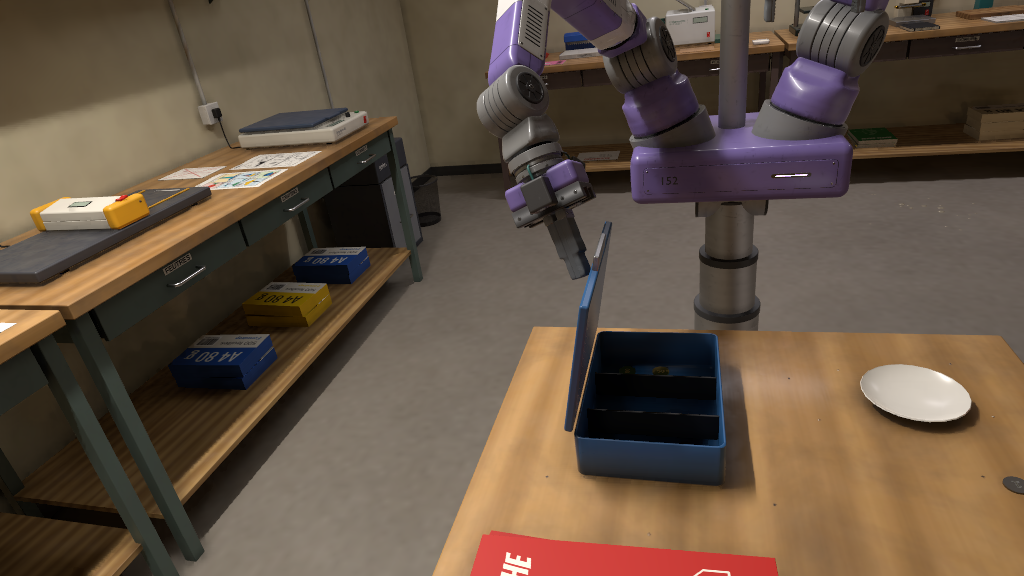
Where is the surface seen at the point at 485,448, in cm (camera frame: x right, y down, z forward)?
(-3.5, 21.0, 81.9)

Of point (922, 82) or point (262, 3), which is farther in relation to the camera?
point (922, 82)

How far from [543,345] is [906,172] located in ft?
12.858

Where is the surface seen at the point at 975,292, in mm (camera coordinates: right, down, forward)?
(1949, 19, 2626)

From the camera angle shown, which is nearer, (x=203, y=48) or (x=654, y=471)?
(x=654, y=471)

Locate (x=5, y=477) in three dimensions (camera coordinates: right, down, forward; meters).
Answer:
(-1.539, 0.576, 1.898)

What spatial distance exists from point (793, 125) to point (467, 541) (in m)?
0.898

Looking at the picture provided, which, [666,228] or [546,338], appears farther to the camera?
[666,228]

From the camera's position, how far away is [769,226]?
11.434 feet

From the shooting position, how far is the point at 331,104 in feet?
12.258

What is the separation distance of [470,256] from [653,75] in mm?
2527

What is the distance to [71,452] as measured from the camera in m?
2.086

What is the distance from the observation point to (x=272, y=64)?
3227 mm

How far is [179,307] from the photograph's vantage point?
8.655 ft

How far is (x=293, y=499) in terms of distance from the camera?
2029 mm

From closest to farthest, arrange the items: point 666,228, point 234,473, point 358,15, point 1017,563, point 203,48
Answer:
point 1017,563 < point 234,473 < point 203,48 < point 666,228 < point 358,15

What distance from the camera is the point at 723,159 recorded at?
1.123m

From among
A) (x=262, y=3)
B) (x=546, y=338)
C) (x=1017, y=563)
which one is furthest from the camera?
(x=262, y=3)

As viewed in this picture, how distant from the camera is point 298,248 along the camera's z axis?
3446 millimetres

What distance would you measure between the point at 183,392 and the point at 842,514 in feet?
7.565

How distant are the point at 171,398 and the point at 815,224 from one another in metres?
3.226

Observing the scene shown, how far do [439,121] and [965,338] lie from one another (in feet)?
14.819

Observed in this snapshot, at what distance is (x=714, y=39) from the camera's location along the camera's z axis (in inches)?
153.65
